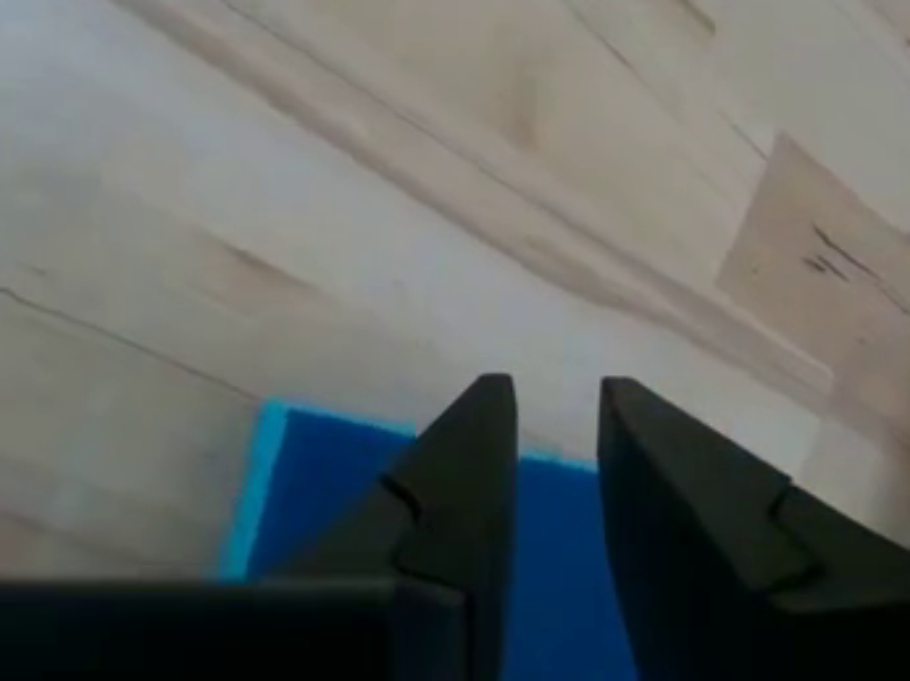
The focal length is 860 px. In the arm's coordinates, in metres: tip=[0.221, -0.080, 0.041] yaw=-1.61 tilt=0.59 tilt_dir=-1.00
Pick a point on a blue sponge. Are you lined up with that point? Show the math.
Blue sponge: at (324, 453)
Spot straight below the gripper: (386, 355)
Offset right in the picture: about -0.012 m
Offset up in the picture: about -0.016 m
Picture right, in the arm's axes = (cos(yaw), sin(yaw)) = (cos(-1.61), sin(-1.61)) = (-0.039, -0.999)
Picture up, in the arm's axes = (-sin(yaw), cos(yaw)) = (0.999, -0.039)
Move = offset right * picture right + offset up * picture up = -0.012 * (-0.039, -0.999) + (-0.016) * (0.999, -0.039) = (-0.016, 0.013) m
Target = tip + move = (0.221, -0.080) + (-0.016, 0.013) = (0.205, -0.067) m
Distance to move = sqrt((-0.016)^2 + 0.013^2) = 0.021 m
Lined up (within 0.02 m)? 0.021 >= 0.02, so no
